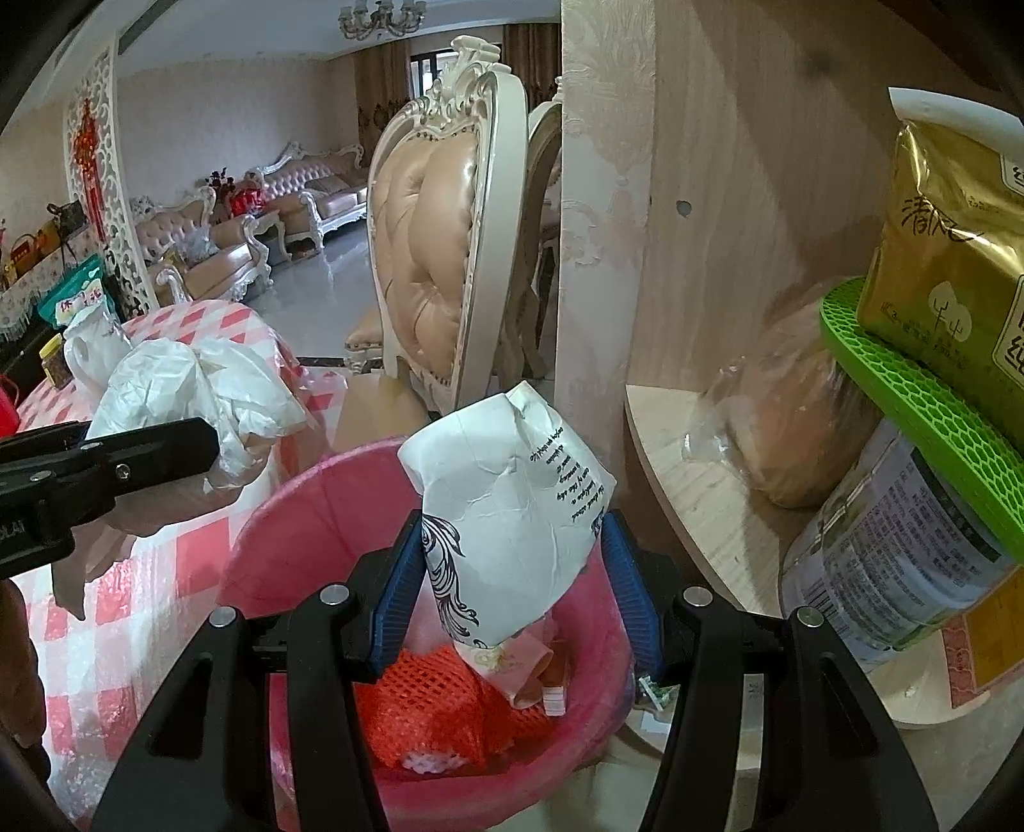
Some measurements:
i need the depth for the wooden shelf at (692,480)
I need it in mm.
215 millimeters.

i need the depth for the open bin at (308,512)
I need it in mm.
243 millimeters.

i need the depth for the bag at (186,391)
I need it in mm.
99 millimeters.

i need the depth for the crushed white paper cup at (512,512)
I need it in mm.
103 millimeters.

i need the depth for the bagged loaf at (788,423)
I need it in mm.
172 millimeters.

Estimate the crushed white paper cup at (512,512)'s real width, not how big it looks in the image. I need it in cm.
6.1 centimeters.

